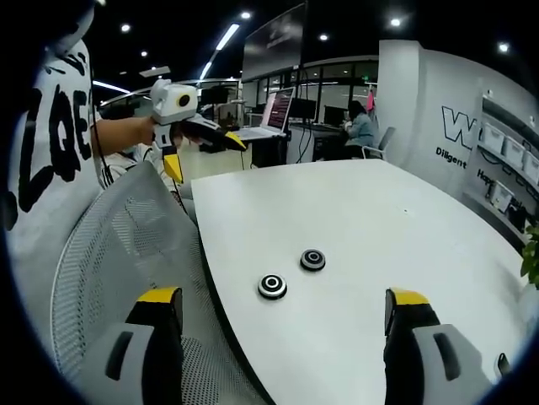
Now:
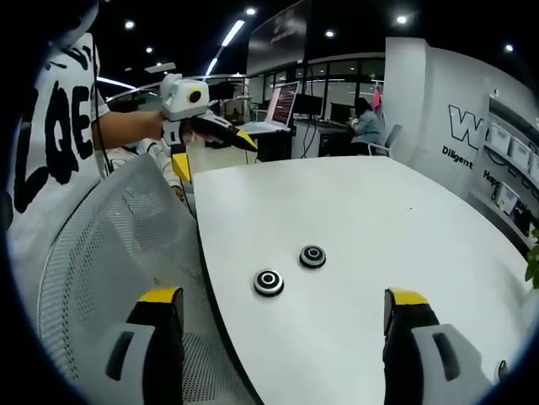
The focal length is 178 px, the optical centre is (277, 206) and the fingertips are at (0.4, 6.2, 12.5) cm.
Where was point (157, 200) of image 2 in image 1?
[157, 206]
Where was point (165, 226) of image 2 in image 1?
[165, 231]
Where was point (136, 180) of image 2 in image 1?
[136, 188]
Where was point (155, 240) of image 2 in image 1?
[156, 244]
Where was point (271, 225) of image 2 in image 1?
[271, 230]
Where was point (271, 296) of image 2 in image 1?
[274, 299]
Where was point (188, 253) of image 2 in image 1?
[188, 258]
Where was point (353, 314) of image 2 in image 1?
[353, 315]
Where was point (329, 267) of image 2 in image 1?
[329, 270]
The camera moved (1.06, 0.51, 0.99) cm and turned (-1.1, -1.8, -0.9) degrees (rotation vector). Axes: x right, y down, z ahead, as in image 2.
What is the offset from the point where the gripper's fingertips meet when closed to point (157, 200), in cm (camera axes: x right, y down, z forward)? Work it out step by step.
Same point in image 1: (157, 206)
Lens distortion: too large to triangulate
Depth ≈ 25.6 cm
Right of the camera ≈ -20.5 cm
Down from the camera ≈ -1.1 cm
From the fingertips = (right, down, depth) − fingertips = (-20.5, -1.1, 25.6) − (0.4, 6.2, 12.5) = (-20.9, -7.3, 13.1) cm
Would the fingertips close on that exact spot? no
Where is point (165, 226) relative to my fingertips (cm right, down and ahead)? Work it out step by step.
Same point in image 1: (165, 231)
Lens distortion: too large to triangulate
Depth ≈ 25.2 cm
Right of the camera ≈ -18.5 cm
Down from the camera ≈ 3.3 cm
From the fingertips = (right, down, depth) − fingertips = (-18.5, 3.3, 25.2) − (0.4, 6.2, 12.5) = (-18.9, -2.9, 12.7) cm
Would the fingertips close on that exact spot? no
